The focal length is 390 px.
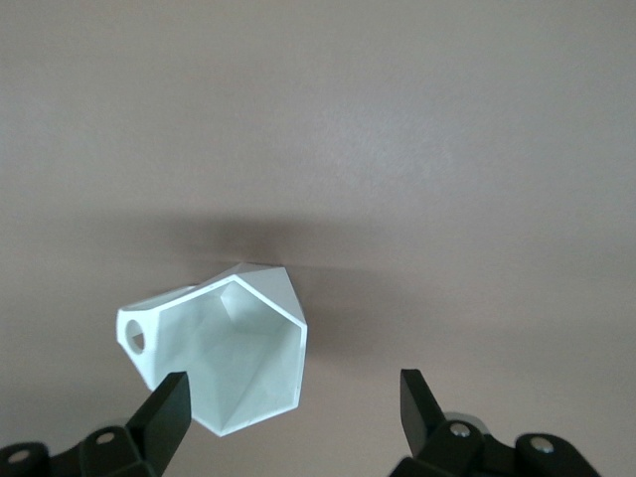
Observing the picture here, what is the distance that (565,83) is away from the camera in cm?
26.6

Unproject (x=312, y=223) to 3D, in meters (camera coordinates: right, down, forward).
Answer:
(-0.006, -0.012, 0.283)

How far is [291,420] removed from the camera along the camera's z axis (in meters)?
0.304

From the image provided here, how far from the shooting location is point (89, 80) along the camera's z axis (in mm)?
272

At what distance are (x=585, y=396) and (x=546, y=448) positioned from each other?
262mm

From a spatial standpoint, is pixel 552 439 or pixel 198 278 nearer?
pixel 552 439

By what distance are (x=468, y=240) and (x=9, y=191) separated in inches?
13.49

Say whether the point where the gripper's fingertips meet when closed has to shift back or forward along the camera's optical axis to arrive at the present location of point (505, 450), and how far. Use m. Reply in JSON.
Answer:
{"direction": "back", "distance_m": 0.060}

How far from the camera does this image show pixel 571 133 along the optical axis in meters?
0.271

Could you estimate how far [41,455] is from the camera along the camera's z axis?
9.9 centimetres

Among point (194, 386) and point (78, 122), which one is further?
point (78, 122)

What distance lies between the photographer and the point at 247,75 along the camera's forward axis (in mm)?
270

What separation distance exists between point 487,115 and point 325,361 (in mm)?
216

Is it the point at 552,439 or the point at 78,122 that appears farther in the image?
the point at 78,122

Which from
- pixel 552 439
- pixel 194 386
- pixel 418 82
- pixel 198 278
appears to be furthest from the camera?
pixel 198 278

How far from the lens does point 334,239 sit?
28.4 centimetres

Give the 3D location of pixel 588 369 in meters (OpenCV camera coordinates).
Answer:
(0.207, 0.100, 0.294)

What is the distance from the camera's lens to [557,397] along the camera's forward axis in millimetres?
297

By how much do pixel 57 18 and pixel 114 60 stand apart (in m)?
0.047

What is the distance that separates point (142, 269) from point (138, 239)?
2.3cm

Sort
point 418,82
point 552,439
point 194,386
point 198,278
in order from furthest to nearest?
point 198,278 → point 418,82 → point 194,386 → point 552,439

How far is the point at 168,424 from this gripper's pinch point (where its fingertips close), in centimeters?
5.3

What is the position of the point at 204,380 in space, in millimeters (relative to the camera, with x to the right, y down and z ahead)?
(-66, 80, 218)

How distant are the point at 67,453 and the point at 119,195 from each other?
21.3cm

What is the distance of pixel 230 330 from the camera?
28.4 centimetres

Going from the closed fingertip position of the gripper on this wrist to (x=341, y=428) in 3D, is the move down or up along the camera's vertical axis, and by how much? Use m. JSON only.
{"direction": "down", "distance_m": 0.090}

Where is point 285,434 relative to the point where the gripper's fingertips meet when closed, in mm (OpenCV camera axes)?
(-17, 96, 142)
